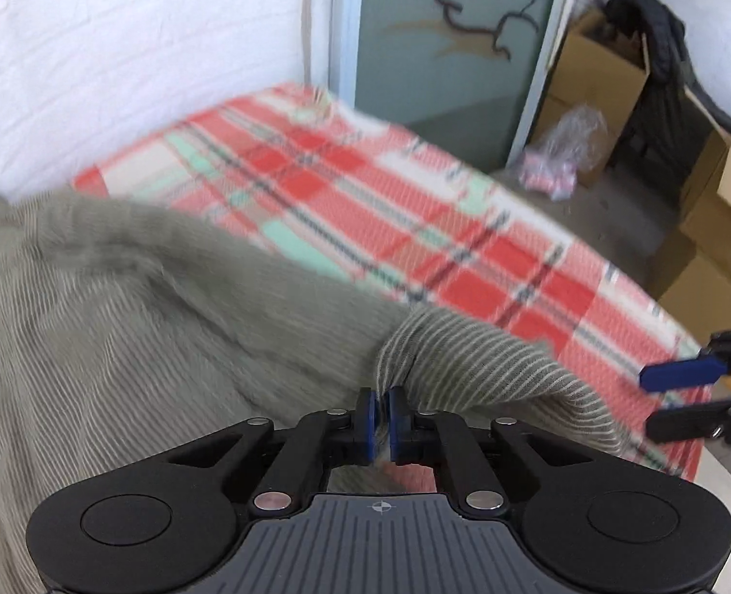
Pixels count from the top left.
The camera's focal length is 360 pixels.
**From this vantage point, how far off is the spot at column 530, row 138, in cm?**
Looks like 117 centimeters.

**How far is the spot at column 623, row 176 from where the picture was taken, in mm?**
That's 1340 millimeters.

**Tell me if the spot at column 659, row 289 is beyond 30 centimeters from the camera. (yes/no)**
Yes.

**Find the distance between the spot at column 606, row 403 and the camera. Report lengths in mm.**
The depth is 173 millimeters.

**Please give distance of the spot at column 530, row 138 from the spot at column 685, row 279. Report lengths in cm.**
Looks like 78 centimeters.

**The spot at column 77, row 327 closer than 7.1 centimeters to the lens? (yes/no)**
No.

